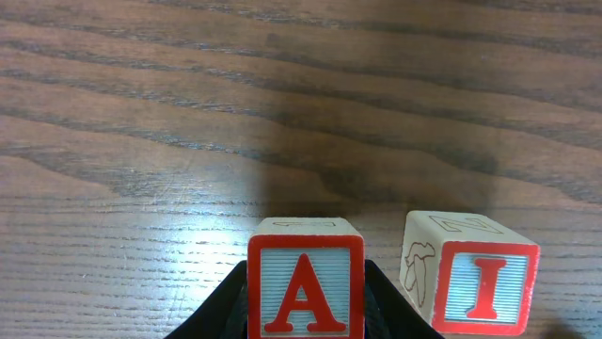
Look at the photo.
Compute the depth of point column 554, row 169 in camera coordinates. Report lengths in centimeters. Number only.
11.5
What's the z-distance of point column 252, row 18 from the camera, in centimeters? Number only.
10.6
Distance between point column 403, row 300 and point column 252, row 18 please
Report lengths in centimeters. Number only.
9.9
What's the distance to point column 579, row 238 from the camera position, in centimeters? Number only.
11.9
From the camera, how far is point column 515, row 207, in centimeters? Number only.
11.7
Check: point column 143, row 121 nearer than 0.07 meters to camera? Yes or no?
no
